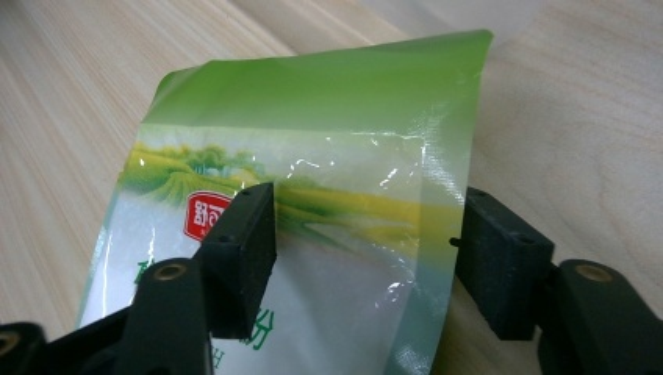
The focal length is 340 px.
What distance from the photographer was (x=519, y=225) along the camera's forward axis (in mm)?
71

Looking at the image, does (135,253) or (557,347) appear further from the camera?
(135,253)

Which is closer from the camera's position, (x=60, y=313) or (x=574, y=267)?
(x=574, y=267)

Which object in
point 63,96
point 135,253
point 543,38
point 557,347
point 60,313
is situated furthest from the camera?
point 63,96

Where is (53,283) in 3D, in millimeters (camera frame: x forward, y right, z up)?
(187, -153, -53)

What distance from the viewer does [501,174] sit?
0.106 m

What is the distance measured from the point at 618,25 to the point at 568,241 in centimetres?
6.5

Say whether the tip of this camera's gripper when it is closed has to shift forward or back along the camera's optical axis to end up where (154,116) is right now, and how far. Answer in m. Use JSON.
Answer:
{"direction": "forward", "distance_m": 0.040}

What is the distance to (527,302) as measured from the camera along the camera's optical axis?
0.068 metres

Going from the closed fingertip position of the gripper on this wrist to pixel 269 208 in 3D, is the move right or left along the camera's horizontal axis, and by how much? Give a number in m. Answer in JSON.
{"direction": "left", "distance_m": 0.024}

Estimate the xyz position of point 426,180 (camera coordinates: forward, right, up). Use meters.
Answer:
(0.085, 0.024, 0.002)

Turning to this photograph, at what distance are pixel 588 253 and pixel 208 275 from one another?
10.1 centimetres

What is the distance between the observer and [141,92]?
18.0 cm

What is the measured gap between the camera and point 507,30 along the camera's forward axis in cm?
11.1

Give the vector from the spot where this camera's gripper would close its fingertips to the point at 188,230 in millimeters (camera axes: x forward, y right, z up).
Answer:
(17, -63, -10)

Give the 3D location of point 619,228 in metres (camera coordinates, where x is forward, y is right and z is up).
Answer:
(0.093, 0.080, -0.012)

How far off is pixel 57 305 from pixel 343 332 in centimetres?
18.0

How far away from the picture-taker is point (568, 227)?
9.8 cm

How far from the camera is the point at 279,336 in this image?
0.098 m

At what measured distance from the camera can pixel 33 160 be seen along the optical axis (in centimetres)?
21.1

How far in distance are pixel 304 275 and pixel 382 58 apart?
6.6 centimetres

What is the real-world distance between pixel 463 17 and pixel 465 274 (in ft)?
0.288

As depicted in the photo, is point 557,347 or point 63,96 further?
point 63,96

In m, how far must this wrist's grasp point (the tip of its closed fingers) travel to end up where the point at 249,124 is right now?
0.046

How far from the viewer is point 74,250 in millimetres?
184

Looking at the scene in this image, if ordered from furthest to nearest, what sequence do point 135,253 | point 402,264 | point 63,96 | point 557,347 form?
point 63,96 → point 135,253 → point 402,264 → point 557,347

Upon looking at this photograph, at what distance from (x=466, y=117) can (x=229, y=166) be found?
0.077 metres
